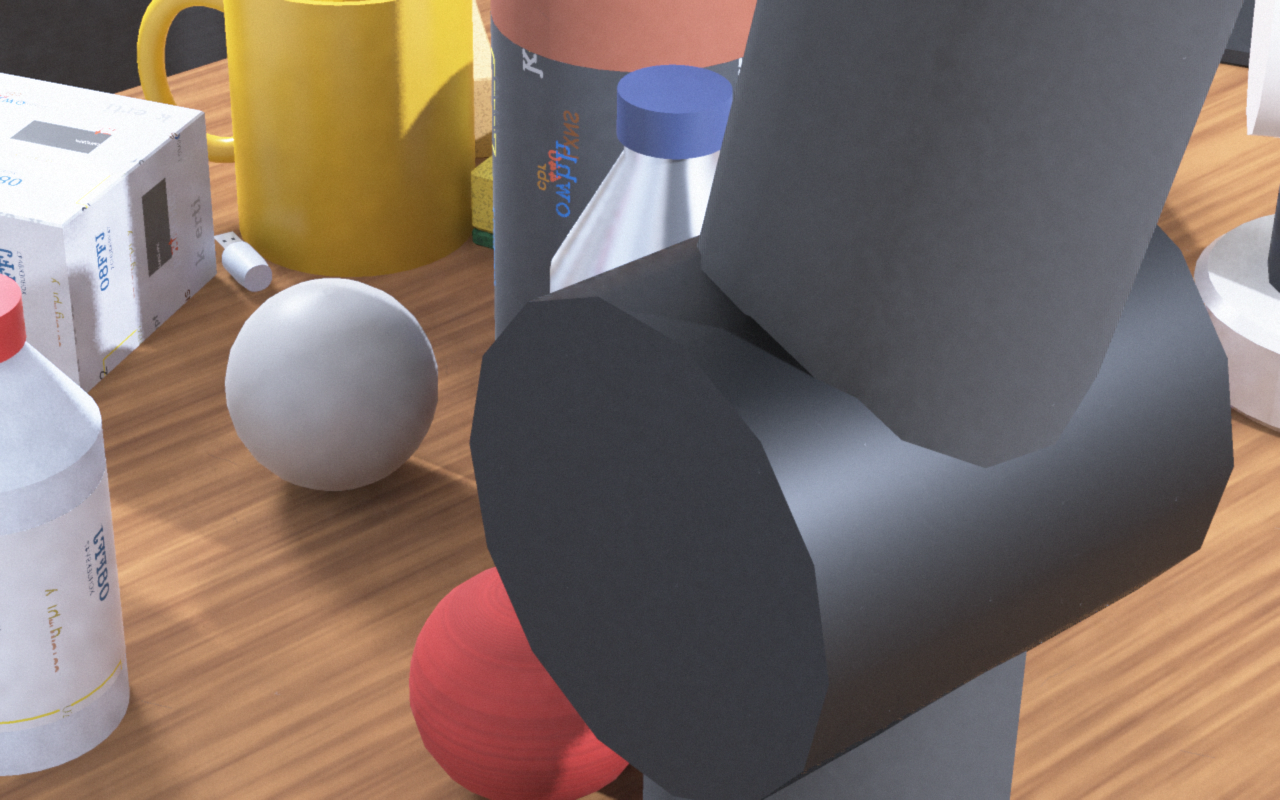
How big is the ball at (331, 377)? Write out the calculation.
Real size: about 6.6 cm
Edge pixels: (331, 278), (331, 490)
Size in pixels = 490 - 278 = 212 px
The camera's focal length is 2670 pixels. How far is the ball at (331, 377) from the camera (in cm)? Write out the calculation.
Distance = focal length * real size / size in pixels = 2670 * 6.6 / 212 = 83.1 cm
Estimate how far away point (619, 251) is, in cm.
69.6
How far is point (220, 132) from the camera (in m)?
1.07
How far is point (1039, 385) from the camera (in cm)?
48.6
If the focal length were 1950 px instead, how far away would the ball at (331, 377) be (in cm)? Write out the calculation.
Distance = focal length * real size / size in pixels = 1950 * 6.6 / 212 = 60.7 cm
